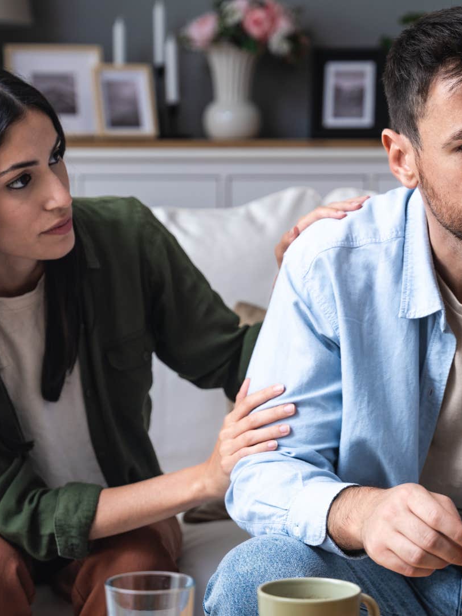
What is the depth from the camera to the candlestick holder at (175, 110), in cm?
406.2
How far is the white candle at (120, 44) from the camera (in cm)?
395.7
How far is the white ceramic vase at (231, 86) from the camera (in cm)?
402.3
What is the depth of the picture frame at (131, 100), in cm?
403.5
